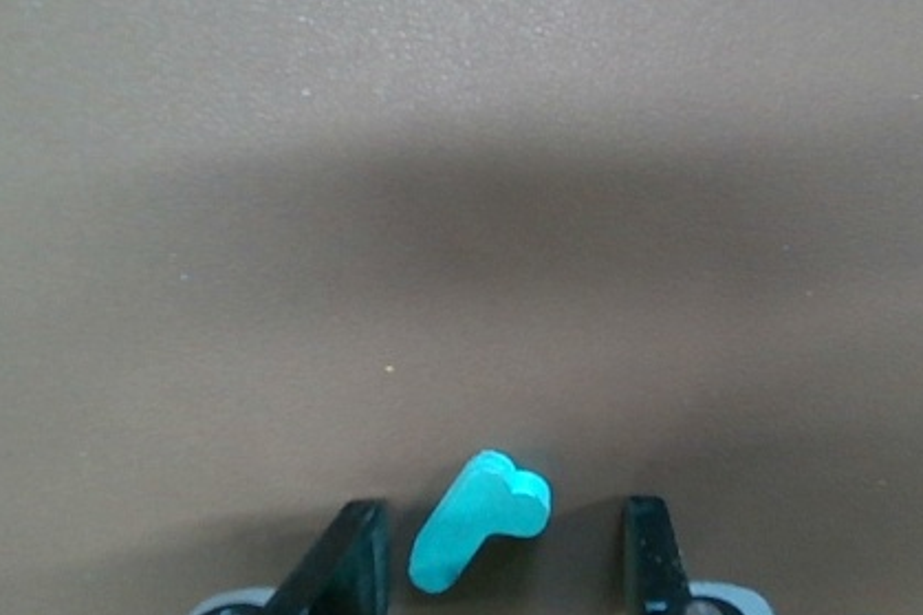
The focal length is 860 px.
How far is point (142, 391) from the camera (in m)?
0.148
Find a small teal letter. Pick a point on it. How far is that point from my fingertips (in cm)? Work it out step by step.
Where the fingertips would meet: pixel (499, 541), depth ≈ 16.4 cm
Small teal letter: pixel (470, 523), depth ≈ 14.6 cm
Forward = object depth - fingertip depth = 14.6 - 16.4 = -1.8 cm
Right of the fingertips ≈ -0.4 cm
Down from the fingertips ≈ -1.0 cm
Total distance = √(forward² + right² + down²) = √((-1.8)² + (-0.4)² + (-1.0)²) = 2.1 cm
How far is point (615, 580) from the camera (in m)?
0.156
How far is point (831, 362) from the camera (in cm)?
15.1
